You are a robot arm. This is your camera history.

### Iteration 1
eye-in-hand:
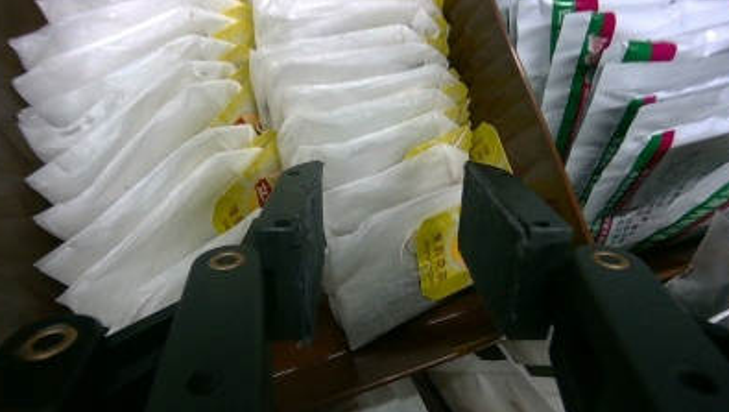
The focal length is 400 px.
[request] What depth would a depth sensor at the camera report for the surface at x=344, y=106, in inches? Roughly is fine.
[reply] 4
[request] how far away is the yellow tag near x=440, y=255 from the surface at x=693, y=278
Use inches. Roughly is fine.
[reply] 2

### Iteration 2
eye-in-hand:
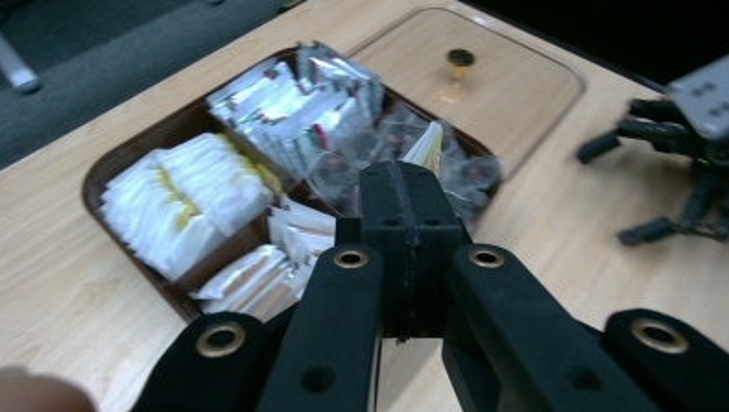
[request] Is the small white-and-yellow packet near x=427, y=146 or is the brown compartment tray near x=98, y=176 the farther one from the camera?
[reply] brown compartment tray
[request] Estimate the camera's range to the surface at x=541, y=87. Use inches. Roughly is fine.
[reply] 19
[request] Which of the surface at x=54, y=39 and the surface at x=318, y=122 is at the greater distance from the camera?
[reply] surface at x=54, y=39
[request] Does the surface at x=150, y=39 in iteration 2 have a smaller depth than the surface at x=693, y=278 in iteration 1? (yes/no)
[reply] no
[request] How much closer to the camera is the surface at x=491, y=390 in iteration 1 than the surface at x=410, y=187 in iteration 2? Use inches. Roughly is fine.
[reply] 1
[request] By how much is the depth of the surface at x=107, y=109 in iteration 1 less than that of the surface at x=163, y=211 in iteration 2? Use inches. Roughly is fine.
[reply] 9
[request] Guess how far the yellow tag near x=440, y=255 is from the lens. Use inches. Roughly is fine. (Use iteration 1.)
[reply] 5
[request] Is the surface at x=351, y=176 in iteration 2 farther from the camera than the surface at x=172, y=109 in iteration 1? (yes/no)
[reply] yes
